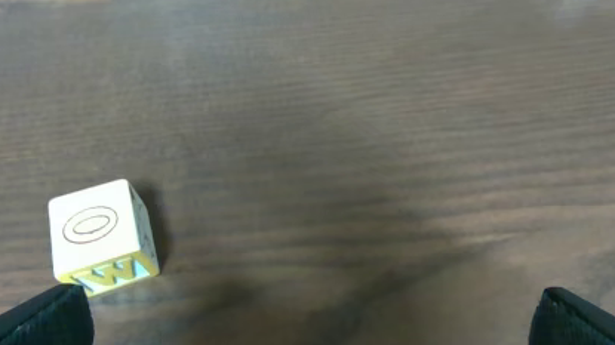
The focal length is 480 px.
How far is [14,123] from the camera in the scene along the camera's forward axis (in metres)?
0.23

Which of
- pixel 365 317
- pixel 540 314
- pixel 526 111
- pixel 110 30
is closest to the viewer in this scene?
pixel 540 314

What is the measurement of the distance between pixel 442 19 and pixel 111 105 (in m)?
0.18

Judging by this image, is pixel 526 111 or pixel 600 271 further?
pixel 526 111

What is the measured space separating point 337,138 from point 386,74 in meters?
0.05

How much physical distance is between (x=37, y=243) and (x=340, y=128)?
0.462 feet

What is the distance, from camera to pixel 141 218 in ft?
0.62

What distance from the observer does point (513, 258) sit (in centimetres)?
20.2

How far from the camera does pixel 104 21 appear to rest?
26.3cm

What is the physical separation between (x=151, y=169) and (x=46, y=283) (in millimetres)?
62

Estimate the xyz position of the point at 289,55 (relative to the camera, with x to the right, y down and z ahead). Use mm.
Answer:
(-9, -63, 253)

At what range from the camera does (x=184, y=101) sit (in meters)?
0.24

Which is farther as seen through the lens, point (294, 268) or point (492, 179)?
point (492, 179)

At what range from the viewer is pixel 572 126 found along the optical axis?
9.22 inches

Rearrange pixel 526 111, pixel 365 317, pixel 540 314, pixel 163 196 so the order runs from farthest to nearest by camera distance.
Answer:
pixel 526 111 > pixel 163 196 > pixel 365 317 > pixel 540 314

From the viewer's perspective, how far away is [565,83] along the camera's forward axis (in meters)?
0.25

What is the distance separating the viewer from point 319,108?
0.777ft

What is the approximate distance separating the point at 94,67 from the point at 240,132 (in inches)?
3.50

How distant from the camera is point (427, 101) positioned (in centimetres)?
24.0

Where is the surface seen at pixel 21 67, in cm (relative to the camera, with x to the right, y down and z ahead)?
(-14.9, -5.5, 24.6)

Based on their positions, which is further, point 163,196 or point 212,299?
point 163,196

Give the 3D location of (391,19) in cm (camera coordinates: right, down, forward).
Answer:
(4.8, -8.7, 26.8)

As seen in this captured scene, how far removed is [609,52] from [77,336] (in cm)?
28.5
